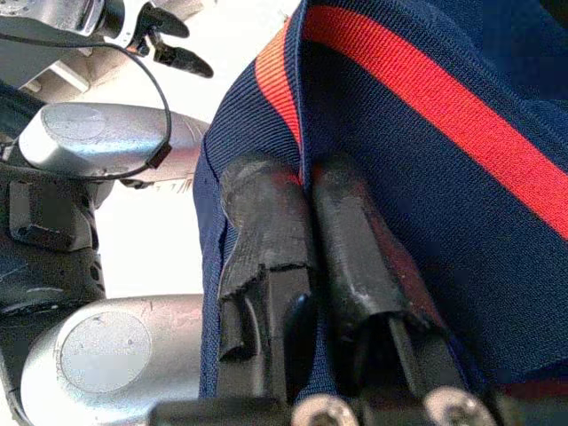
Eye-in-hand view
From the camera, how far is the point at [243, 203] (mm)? 75 mm.
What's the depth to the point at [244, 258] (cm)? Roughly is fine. 6 cm.
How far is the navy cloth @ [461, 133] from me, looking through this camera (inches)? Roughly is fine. 3 in.
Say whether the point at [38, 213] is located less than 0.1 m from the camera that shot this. No.
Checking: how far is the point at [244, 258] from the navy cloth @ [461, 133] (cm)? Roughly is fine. 6 cm.
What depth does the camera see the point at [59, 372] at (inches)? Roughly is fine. 9 in.
